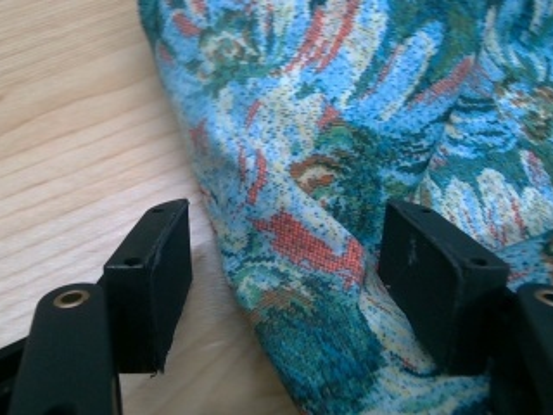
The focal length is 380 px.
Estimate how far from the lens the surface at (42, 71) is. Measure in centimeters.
I'd say 13.6 cm.
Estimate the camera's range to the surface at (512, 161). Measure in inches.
4.2 in, roughly.
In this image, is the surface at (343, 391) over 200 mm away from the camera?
No
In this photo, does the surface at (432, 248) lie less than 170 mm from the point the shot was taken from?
Yes
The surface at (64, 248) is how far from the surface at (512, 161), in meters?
I'd say 0.128 m.
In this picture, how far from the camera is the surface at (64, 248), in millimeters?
Around 106 mm.
